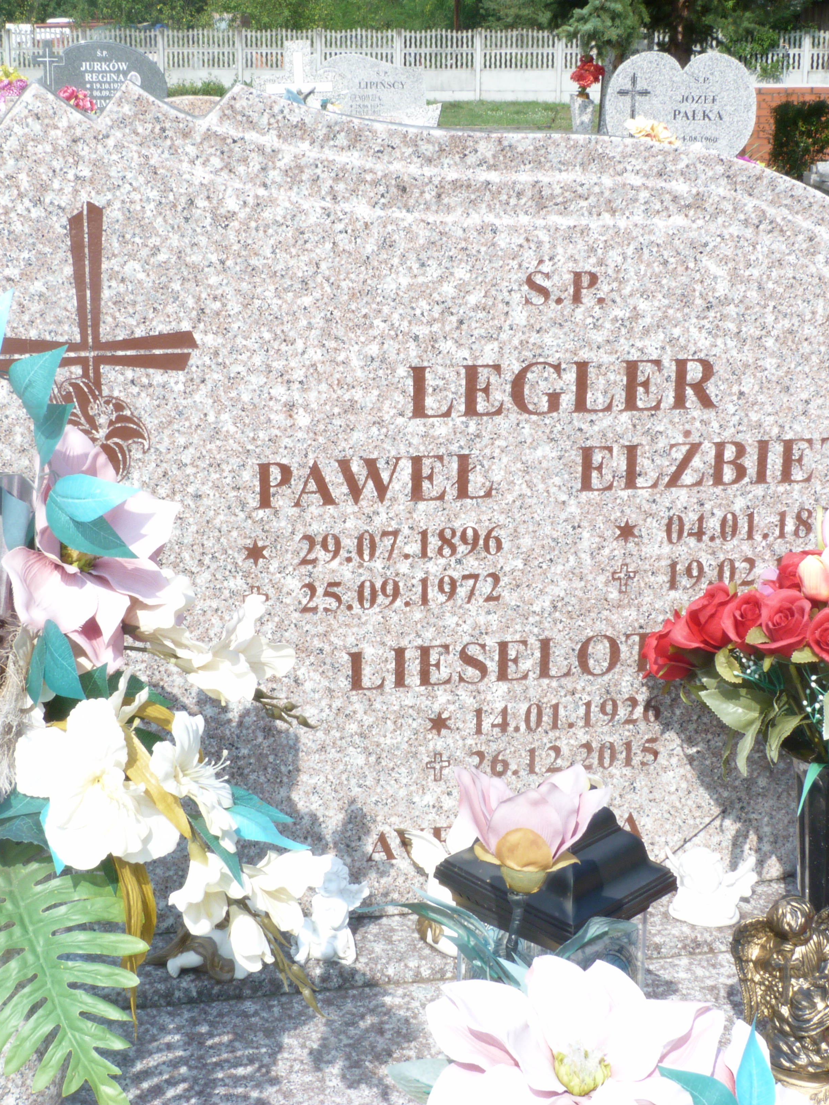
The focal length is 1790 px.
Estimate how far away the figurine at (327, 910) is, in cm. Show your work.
Endpoints: (342, 860), (323, 960)
Physical span ≈ 9.9 cm
Span in the image = √((342 - 323)² + (960 - 860)²) = 102 px
Distance = focal length · physical span / span in the image = 1790 · 9.9 / 102 = 173.7 cm
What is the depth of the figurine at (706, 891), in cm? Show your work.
Endpoints: (666, 865), (754, 865)
Physical span ≈ 9.0 cm
Span in the image = 754 - 666 = 88 px
Distance = focal length · physical span / span in the image = 1790 · 9.0 / 88 = 183.1 cm
